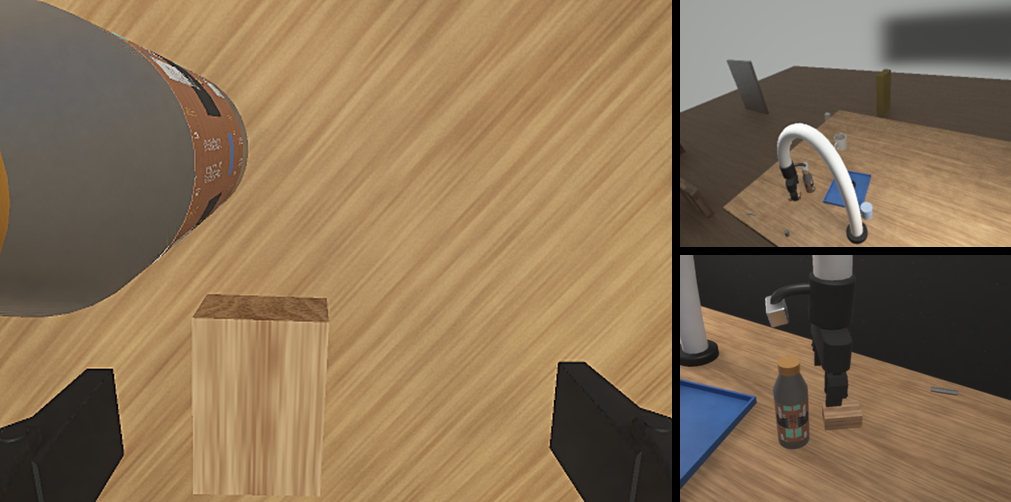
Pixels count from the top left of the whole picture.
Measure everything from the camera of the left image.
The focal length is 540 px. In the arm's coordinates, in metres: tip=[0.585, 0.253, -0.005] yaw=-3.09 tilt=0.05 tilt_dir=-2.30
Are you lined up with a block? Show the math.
Block: pixel (259, 395)
Where the gripper would land: (329, 319)
Offset right in the image ~ -0.023 m
Offset up in the image ~ -0.016 m
Image right, in the arm's axes = (cos(yaw), sin(yaw)) = (cos(-3.09), sin(-3.09)) = (-0.999, -0.052)
Image up, in the arm's axes = (-sin(yaw), cos(yaw)) = (0.052, -0.999)
Move = offset right * image right + offset up * image up = -0.023 * (-0.999, -0.052) + (-0.016) * (0.052, -0.999) = (0.022, 0.017) m
Target = tip + move = (0.585, 0.253) + (0.022, 0.017) = (0.607, 0.270) m
Distance to move = sqrt(0.022**2 + 0.017**2) = 0.028 m
Lined up (within 0.02 m)? 0.028 >= 0.02, so no
